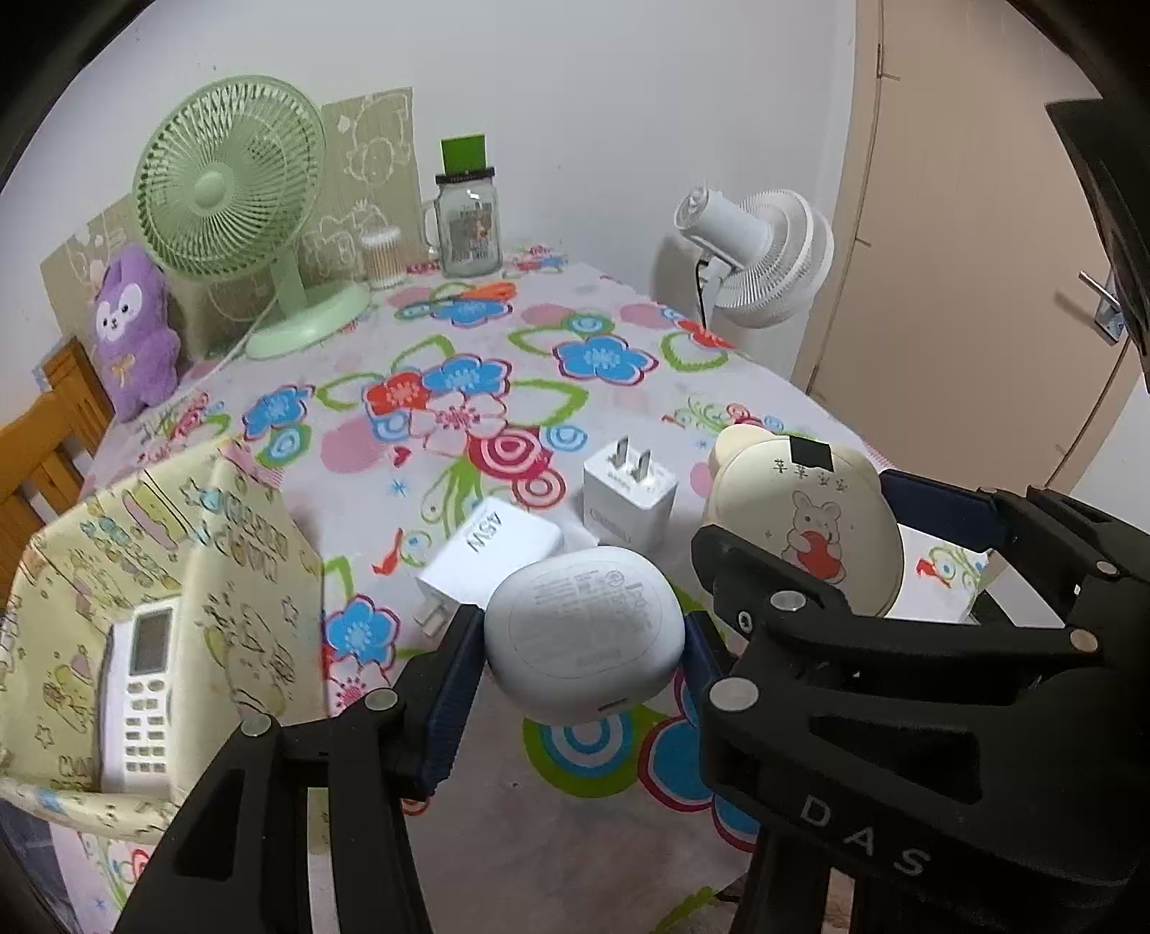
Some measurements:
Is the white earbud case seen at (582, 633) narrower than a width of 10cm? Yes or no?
Yes
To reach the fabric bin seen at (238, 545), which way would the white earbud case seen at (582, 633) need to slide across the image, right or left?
Left
